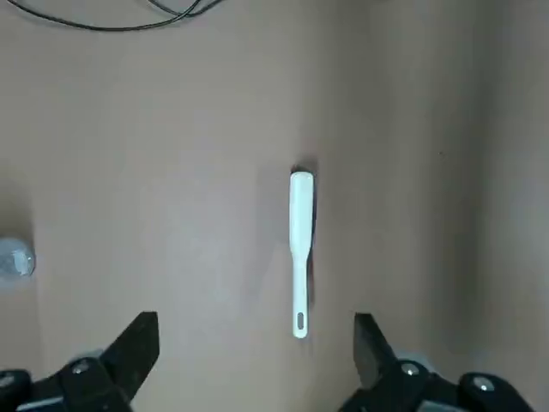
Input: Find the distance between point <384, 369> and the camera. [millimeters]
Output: Close to 105 millimeters.
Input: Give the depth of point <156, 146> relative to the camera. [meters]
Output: 0.598 meters.
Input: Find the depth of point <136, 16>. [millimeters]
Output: Its depth is about 572 millimeters.
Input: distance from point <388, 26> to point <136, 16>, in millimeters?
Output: Somewhere around 437 millimeters.
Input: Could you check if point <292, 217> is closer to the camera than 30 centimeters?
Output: No
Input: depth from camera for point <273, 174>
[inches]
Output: Roughly 23.8 inches from the viewpoint.
